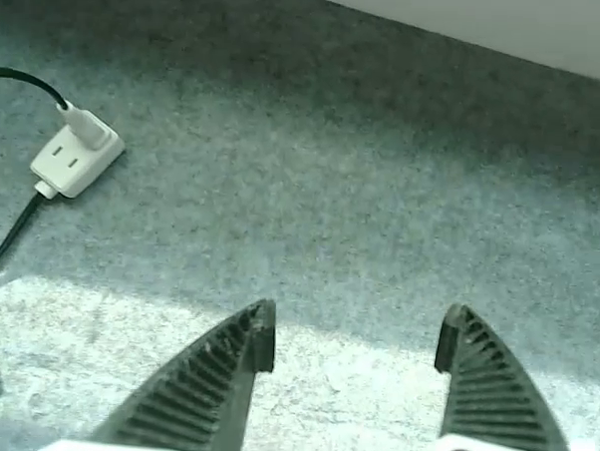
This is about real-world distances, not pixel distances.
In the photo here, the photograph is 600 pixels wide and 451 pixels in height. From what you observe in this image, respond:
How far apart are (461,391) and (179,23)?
12.78 inches

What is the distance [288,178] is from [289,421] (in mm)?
159

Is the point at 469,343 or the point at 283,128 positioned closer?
the point at 469,343

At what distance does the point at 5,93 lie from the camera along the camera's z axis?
30.4 cm

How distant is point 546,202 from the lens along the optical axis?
33.6 centimetres

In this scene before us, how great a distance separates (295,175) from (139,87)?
12.4 centimetres

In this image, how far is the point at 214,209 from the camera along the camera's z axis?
0.995 ft

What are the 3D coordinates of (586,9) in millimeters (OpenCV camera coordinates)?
(197, -148, 304)

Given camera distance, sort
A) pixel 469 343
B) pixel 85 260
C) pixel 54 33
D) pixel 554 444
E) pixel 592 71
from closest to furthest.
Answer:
pixel 554 444 < pixel 469 343 < pixel 85 260 < pixel 54 33 < pixel 592 71

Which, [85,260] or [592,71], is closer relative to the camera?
[85,260]

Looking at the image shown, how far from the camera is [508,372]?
0.311 feet

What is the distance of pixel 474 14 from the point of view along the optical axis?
1.089 feet

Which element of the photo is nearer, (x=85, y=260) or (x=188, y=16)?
(x=85, y=260)

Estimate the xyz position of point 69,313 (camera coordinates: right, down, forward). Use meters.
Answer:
(-0.139, 0.053, 0.276)

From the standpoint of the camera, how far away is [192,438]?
0.081m

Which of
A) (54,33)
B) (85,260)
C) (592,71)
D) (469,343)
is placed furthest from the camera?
(592,71)

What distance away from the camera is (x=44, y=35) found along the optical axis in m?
0.317

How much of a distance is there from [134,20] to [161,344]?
0.748 feet

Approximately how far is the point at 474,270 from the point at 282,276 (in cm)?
13.7

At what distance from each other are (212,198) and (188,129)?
5.2 centimetres

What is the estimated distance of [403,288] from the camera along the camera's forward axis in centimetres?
30.6

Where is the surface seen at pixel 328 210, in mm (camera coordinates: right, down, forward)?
(20, -11, 313)

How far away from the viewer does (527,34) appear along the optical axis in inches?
13.26
